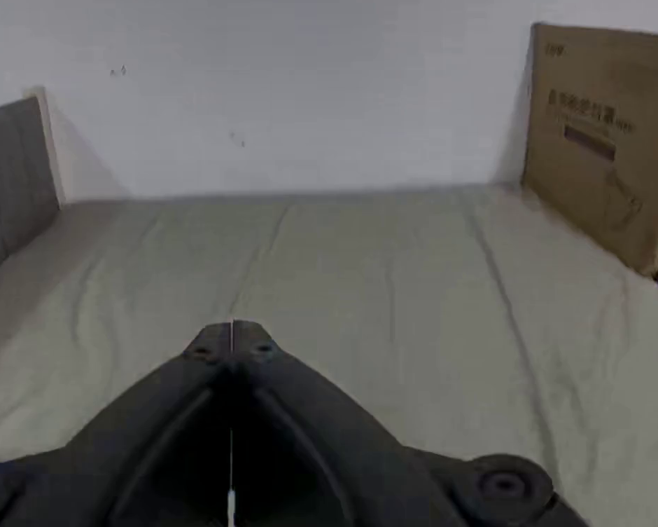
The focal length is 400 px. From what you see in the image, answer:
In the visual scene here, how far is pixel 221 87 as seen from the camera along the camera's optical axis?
38.30 inches

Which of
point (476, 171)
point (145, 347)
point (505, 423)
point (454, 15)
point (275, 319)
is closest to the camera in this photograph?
point (505, 423)

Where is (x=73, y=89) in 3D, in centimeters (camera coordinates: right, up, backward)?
(-73.2, 48.4, -90.2)

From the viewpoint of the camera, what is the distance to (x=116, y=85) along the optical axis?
3.022 feet

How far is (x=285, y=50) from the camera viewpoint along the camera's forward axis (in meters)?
0.95

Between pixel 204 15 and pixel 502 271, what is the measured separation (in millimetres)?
954

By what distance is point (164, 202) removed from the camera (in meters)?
1.08

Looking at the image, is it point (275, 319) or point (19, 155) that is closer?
point (275, 319)

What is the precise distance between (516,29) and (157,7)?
1.06 meters

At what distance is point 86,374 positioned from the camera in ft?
1.70

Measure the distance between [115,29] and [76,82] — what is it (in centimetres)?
20.2

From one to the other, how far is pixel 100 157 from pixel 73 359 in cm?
74.3

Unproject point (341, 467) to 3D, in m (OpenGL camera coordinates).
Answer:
(0.004, -0.036, -0.066)

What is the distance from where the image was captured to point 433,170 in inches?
46.79

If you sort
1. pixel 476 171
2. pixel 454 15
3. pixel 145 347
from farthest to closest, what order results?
pixel 476 171, pixel 454 15, pixel 145 347

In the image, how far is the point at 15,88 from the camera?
86.1cm

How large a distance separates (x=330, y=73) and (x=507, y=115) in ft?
1.92

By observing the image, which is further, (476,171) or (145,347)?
(476,171)

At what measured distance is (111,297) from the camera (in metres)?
0.68

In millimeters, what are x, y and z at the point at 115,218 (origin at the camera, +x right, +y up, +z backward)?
(-581, 106, -978)

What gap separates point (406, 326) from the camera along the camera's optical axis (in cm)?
66.9

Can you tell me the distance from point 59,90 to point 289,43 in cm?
70.6

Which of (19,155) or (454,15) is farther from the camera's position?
(454,15)
